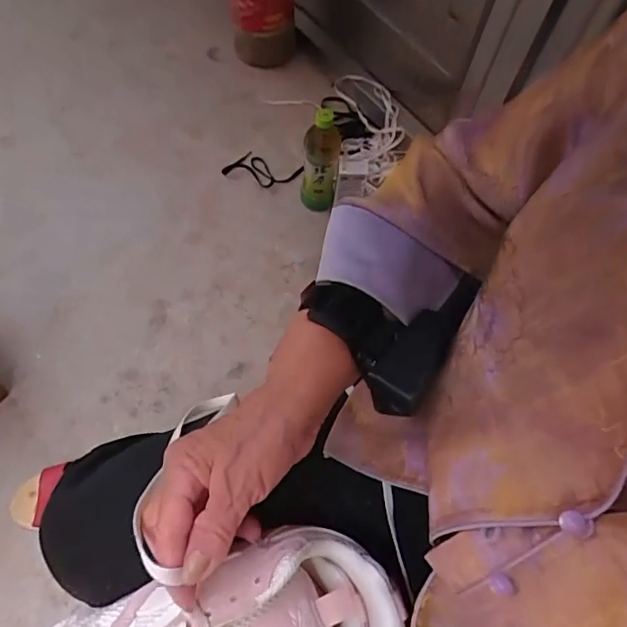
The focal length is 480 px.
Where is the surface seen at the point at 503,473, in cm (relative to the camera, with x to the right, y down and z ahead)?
(9.4, 7.9, 23.6)

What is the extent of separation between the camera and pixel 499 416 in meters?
0.25

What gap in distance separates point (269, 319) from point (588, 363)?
735mm

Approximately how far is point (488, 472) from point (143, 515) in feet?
0.65

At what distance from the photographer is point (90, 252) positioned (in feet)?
3.33

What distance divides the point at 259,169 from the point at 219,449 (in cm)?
92.2

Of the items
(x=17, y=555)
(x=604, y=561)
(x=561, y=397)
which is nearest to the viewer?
(x=604, y=561)

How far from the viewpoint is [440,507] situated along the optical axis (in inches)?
10.06

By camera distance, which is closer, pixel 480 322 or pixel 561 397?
pixel 561 397

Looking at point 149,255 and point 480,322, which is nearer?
point 480,322

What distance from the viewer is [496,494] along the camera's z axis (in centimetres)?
23.1

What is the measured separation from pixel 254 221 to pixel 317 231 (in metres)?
0.14

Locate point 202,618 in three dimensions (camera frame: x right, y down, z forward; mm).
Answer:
(-60, 165, 259)

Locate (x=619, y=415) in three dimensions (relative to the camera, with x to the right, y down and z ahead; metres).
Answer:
(0.128, 0.043, 0.200)

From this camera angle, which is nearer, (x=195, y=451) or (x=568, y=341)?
(x=568, y=341)

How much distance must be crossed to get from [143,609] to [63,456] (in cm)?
55.8

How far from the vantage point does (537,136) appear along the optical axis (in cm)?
25.3

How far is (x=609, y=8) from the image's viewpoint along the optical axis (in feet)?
1.64

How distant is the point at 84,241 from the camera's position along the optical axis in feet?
3.29

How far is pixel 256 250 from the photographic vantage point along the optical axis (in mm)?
1019

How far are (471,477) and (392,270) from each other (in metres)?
0.13

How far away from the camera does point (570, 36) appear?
1.801 feet

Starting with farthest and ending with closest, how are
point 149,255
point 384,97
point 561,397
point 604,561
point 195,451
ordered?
point 384,97
point 149,255
point 195,451
point 561,397
point 604,561
